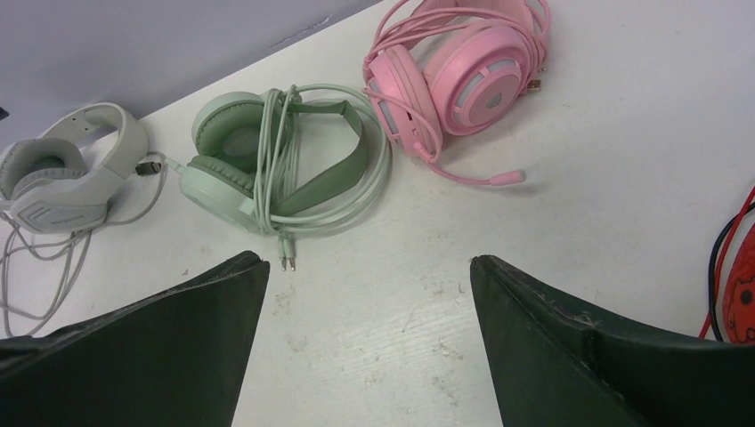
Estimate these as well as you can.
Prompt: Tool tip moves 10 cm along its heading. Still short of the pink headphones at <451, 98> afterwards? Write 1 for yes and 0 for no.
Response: 1

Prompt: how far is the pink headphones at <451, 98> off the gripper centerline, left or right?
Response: right by 6.9 cm

